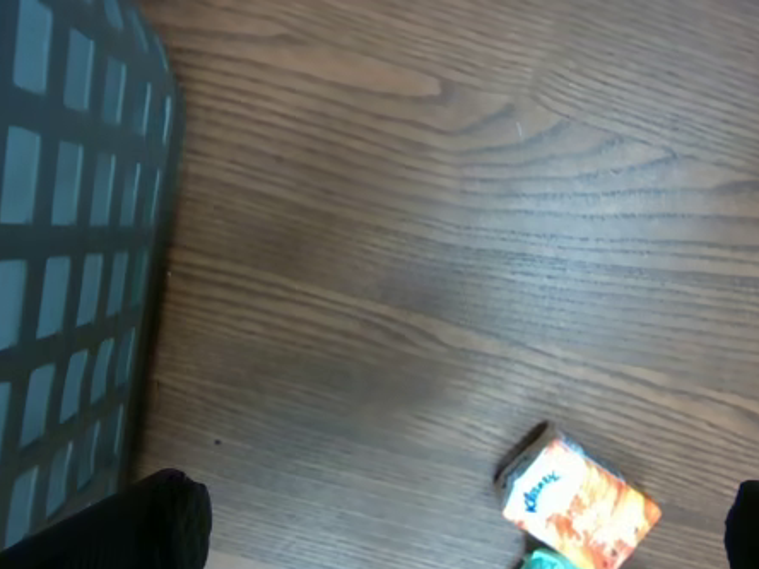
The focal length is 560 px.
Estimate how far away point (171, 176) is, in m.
0.277
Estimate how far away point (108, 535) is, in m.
0.073
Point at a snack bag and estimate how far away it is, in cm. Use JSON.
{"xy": [571, 504], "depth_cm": 29.4}
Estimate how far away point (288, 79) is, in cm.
28.8
